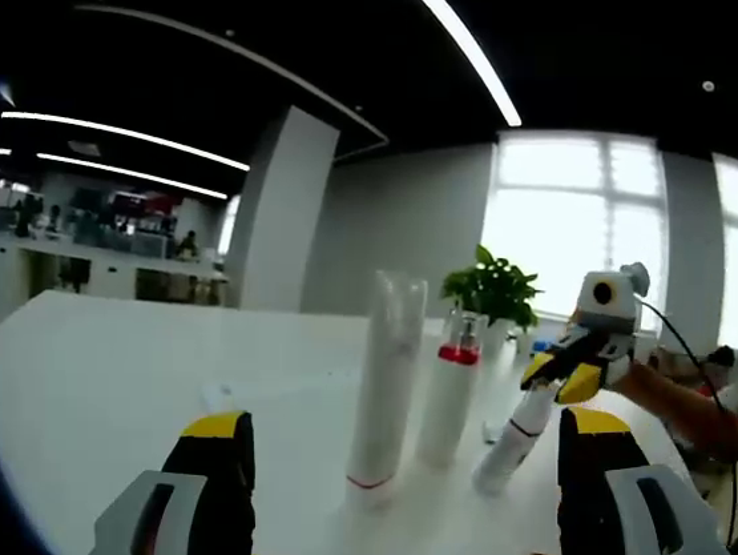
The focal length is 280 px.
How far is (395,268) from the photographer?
2886 mm

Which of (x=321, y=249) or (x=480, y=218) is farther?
(x=321, y=249)

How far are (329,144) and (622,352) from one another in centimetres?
307.6

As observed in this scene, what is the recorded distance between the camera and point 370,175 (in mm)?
3342

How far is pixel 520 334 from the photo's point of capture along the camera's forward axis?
879 mm

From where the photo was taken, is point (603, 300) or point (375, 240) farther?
point (375, 240)

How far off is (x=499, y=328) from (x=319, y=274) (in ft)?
10.002

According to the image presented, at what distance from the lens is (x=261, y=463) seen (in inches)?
7.82

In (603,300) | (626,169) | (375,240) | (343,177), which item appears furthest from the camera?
(343,177)

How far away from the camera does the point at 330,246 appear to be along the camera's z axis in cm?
363.2

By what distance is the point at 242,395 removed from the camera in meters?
0.319

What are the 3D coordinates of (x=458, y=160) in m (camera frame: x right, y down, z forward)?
(0.865, -1.180, 2.551)

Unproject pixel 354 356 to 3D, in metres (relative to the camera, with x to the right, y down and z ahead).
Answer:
(-0.035, 0.177, 0.622)

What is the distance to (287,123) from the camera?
2407 mm

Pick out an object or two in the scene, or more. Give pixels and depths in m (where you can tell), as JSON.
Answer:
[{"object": "tall white tube", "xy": [388, 381], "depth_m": 0.166}, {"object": "white table", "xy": [133, 375]}, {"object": "potted green plant", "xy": [492, 289], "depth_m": 0.904}, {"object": "small white bottle", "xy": [509, 443], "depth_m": 0.187}, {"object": "red collar", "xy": [459, 354], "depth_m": 0.249}]

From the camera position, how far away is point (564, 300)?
1.841 metres

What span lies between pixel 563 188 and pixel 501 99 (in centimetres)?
92.5

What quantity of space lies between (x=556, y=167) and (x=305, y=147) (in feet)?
7.877
